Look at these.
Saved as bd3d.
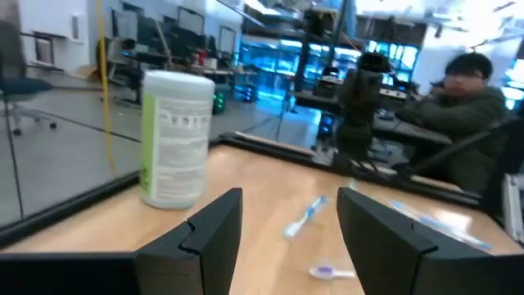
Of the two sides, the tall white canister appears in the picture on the left.
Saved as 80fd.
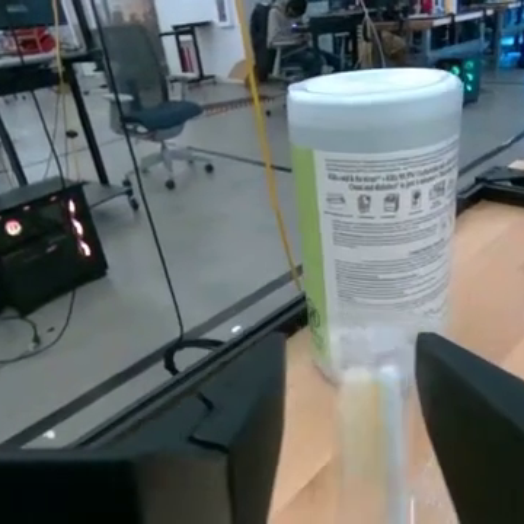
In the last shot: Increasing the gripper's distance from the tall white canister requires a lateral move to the left.
